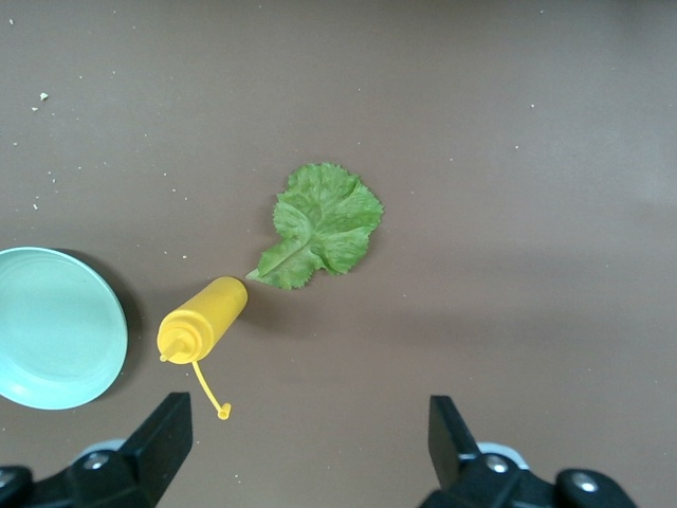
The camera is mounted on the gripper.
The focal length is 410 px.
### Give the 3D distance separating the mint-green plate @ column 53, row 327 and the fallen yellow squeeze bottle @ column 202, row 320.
10.8 in

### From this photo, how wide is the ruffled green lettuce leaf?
4.2 in

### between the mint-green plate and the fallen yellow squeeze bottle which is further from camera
The mint-green plate

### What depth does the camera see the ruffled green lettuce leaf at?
18.1 in

